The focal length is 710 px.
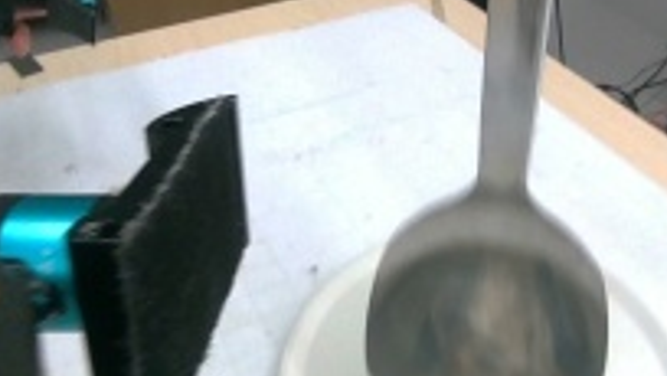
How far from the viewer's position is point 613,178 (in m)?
0.495

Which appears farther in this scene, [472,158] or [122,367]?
[472,158]

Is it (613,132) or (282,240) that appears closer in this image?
(282,240)

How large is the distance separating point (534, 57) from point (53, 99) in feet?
1.552

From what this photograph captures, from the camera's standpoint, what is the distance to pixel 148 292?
75 millimetres

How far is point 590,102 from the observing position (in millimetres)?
584

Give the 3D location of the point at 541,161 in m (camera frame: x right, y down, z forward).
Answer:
(0.153, -0.019, 0.511)

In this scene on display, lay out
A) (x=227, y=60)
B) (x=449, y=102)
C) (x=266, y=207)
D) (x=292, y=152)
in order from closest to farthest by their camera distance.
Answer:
(x=266, y=207) < (x=292, y=152) < (x=449, y=102) < (x=227, y=60)

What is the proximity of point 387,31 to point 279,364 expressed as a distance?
390mm

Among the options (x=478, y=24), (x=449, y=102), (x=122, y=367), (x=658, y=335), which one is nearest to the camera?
(x=122, y=367)

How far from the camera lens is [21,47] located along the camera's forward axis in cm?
44.7

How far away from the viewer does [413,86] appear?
59.8cm

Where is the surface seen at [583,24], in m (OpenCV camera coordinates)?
(0.767, -0.500, 2.084)

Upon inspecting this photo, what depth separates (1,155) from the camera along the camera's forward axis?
21.67 inches

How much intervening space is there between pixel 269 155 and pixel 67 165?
14.7 cm

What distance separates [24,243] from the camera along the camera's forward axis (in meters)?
0.076

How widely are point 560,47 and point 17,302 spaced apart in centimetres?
207.5

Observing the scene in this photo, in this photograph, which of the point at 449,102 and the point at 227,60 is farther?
the point at 227,60

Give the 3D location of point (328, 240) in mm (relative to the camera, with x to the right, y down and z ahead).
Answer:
(-2, 32, 461)

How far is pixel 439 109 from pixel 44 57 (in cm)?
38.7

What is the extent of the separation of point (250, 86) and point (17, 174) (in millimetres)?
191

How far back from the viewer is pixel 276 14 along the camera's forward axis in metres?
0.743

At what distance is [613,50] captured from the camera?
1.963 metres
